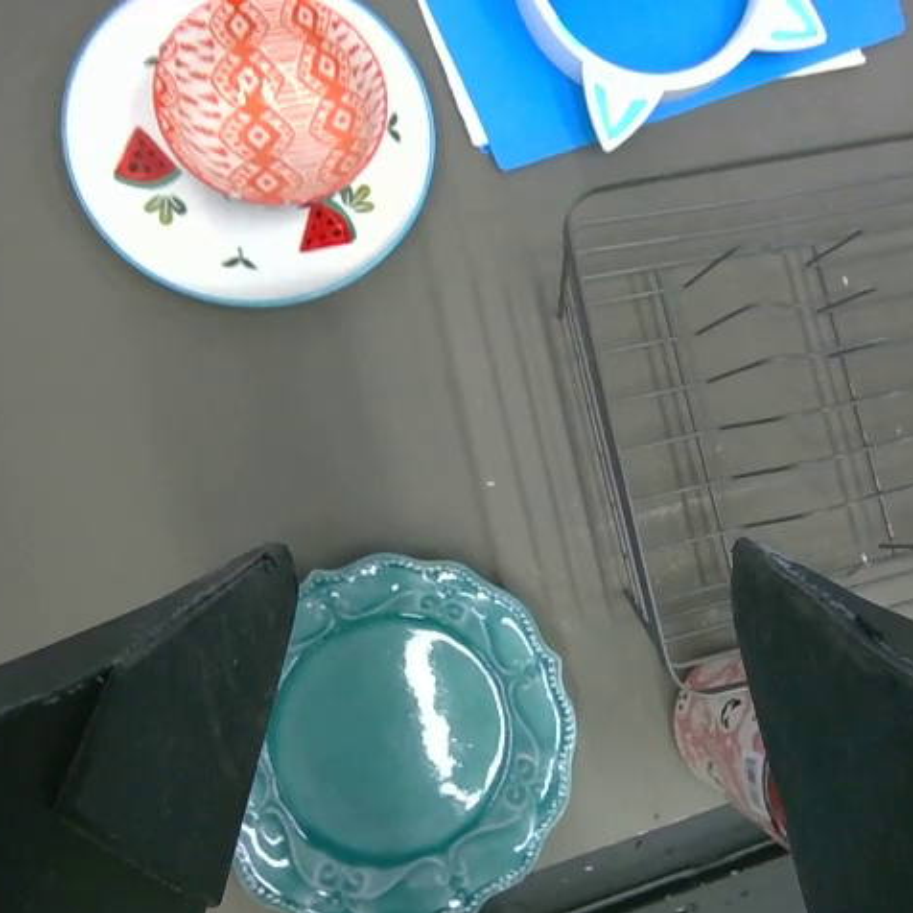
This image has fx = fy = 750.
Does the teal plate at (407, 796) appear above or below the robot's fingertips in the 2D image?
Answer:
Below
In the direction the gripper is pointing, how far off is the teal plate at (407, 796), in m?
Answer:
0.045
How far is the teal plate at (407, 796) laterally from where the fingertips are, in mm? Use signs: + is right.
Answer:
-56
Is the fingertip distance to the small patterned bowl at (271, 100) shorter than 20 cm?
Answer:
Nope
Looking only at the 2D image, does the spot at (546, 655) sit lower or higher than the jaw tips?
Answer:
Lower
